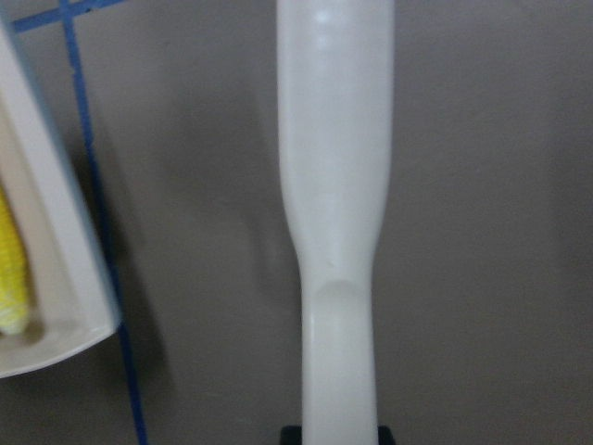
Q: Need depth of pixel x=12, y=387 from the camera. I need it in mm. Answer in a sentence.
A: Measured from the camera, pixel x=12, y=387 is 392 mm away.
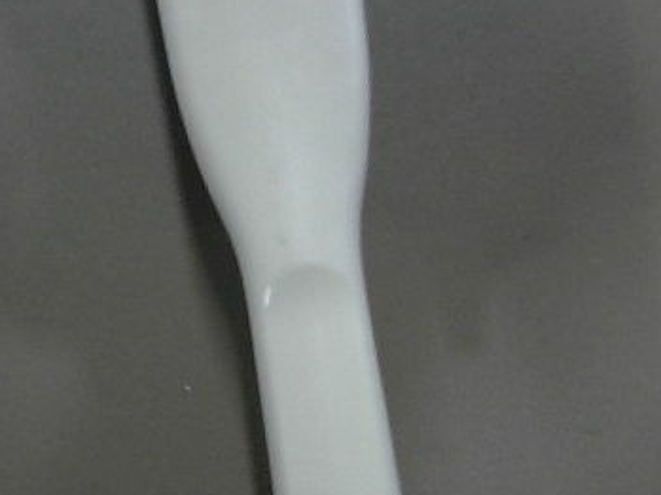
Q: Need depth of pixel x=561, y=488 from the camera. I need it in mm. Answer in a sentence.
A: Measured from the camera, pixel x=561, y=488 is 247 mm away.
